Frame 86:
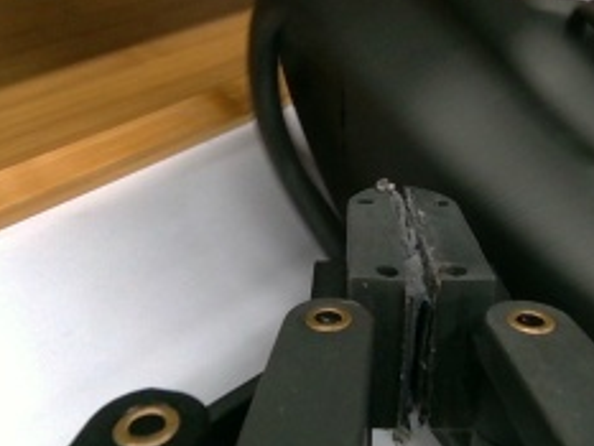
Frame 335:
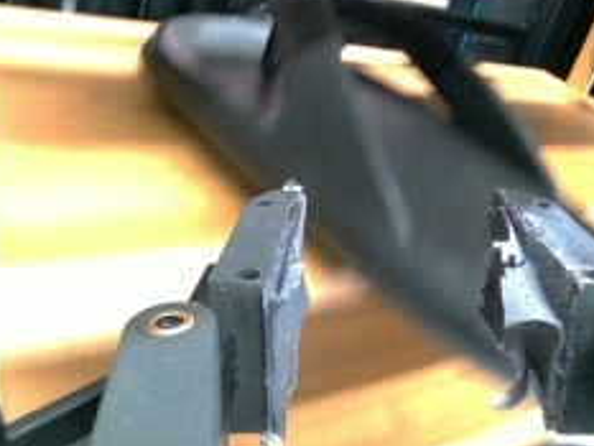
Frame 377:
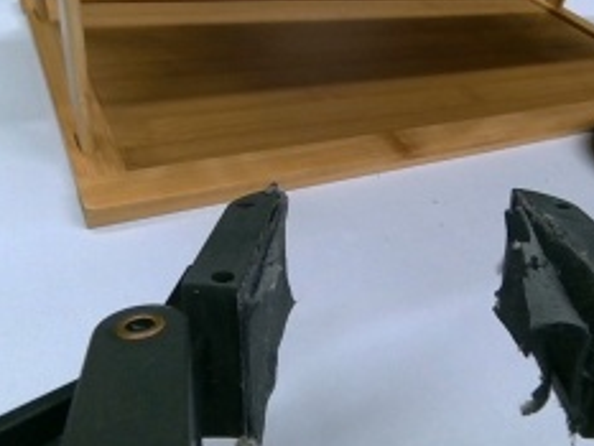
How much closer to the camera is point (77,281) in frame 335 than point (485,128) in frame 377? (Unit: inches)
6.3 in

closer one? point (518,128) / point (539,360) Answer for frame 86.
point (539,360)

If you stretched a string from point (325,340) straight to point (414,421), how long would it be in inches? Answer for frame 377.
1.6 in

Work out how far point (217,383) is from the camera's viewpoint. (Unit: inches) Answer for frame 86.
7.1 in

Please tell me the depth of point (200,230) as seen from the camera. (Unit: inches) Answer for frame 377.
9.2 in

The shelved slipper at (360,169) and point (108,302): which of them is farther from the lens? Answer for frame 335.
the shelved slipper at (360,169)

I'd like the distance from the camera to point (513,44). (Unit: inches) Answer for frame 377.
16.8 in

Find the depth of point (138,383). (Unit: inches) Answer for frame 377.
2.5 in

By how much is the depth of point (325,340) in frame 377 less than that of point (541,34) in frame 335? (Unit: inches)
44.3 in

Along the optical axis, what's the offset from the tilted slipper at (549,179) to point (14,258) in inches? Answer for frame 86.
4.4 in

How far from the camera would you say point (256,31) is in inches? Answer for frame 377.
14.7 in

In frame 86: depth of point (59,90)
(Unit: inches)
10.6 in

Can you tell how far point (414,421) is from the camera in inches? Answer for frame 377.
7.0 in

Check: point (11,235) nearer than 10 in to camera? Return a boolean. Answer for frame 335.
true

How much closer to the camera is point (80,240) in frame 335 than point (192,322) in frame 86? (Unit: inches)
1.2 in

